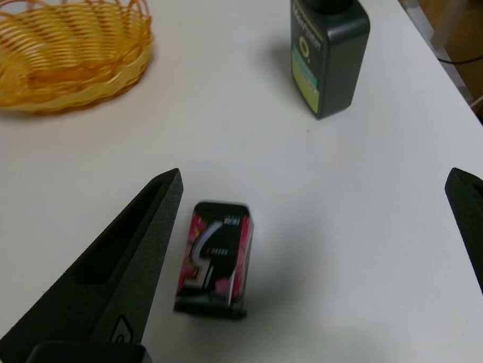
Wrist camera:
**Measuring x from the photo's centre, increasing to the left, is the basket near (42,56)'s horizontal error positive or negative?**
positive

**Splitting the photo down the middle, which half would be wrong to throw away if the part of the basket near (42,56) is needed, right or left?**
left

